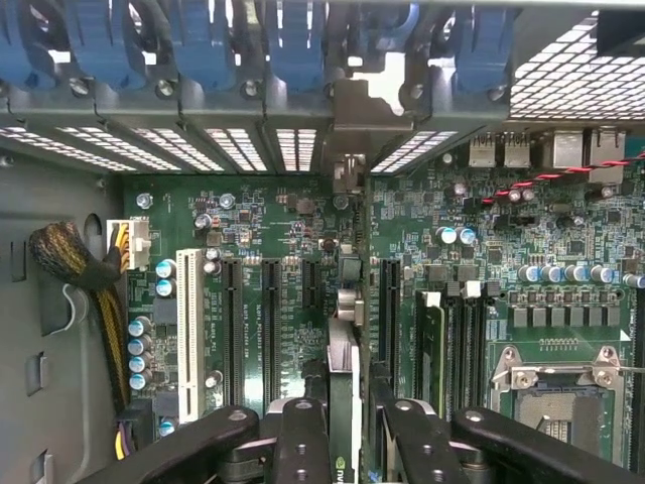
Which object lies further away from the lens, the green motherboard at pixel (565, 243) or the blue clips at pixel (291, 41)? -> The green motherboard.
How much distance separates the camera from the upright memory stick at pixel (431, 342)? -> 0.191 meters.
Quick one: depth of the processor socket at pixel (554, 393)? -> 0.214 meters.
